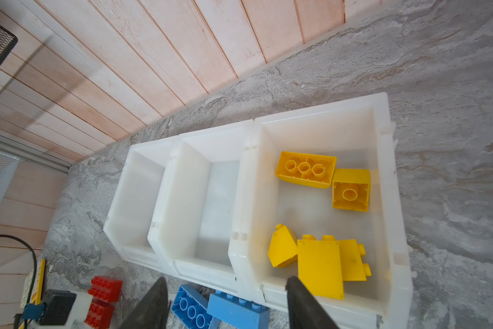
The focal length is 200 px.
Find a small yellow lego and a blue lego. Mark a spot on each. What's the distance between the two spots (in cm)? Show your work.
Small yellow lego: at (282, 252), depth ~ 20.5 cm
Blue lego: at (241, 313), depth ~ 21.0 cm
Offset in the image plane ~ 7.5 cm
Depth offset = 21.0 - 20.5 = 0.5 cm
Total distance = sqrt(offset in the image plane**2 + depth offset**2) = sqrt(7.5**2 + 0.5**2) = 7.5 cm
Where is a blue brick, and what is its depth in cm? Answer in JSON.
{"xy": [189, 304], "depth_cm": 25.5}
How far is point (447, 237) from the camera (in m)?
0.174
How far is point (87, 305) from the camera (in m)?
0.253
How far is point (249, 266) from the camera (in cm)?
18.3
